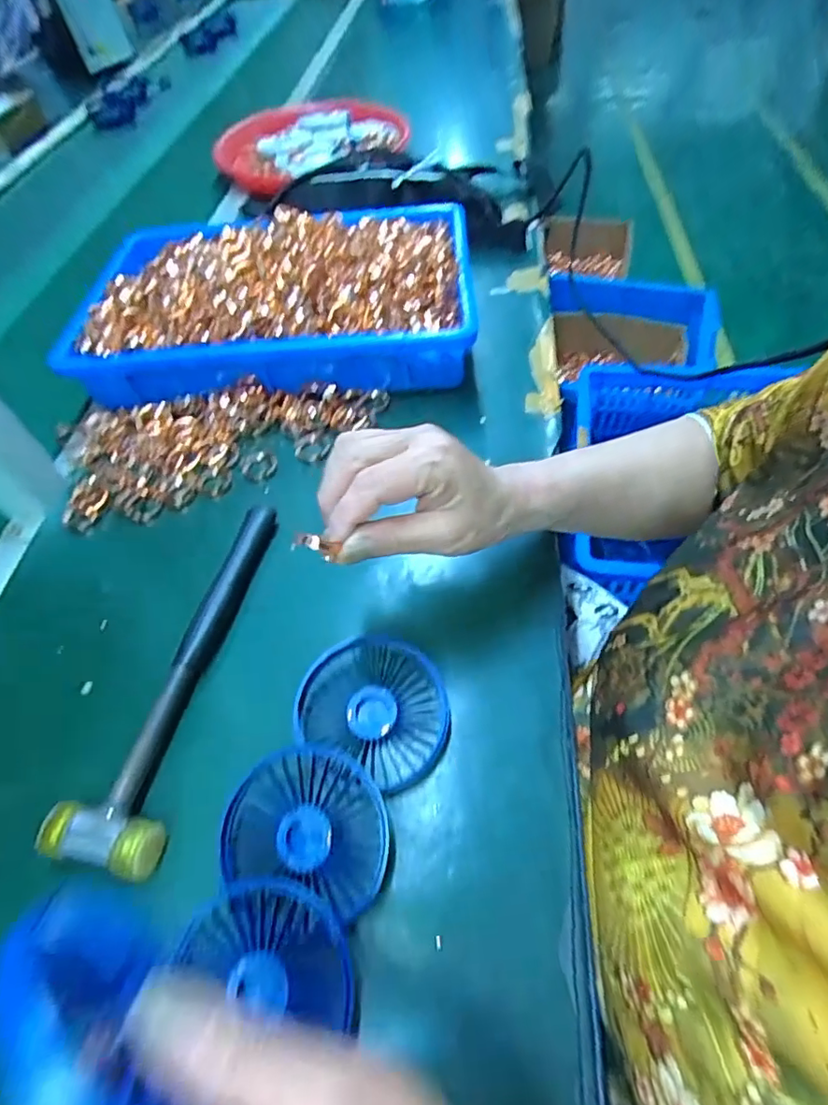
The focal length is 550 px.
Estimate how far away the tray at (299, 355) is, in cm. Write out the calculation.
Endpoints: (51, 347), (478, 324)
Physical size: about 40.2 cm
Size in the image = sqrt((478 - 51)^2 + (347 - 324)^2) = 428 px
Depth = focal length * physical size / size in the image = 550 * 40.2 / 428 = 51.7 cm
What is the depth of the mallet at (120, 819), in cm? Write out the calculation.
Endpoints: (275, 511), (44, 858)
Physical size: about 26.5 cm
Size in the image = sqrt((275 - 44)^2 + (858 - 511)^2) = 417 px
Depth = focal length * physical size / size in the image = 550 * 26.5 / 417 = 35.0 cm
